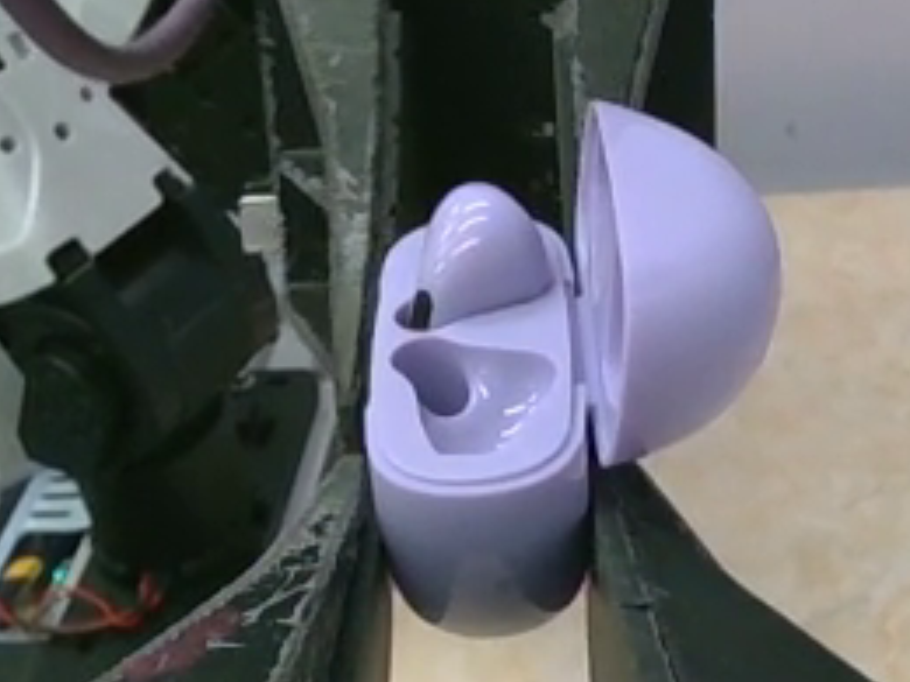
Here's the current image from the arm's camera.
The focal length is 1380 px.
1. Find the true width of the earbud at (484, 264).
1.3 centimetres
2. Where along the depth axis is the lavender charging case at (491, 410), counting from the camera?
13.0 centimetres
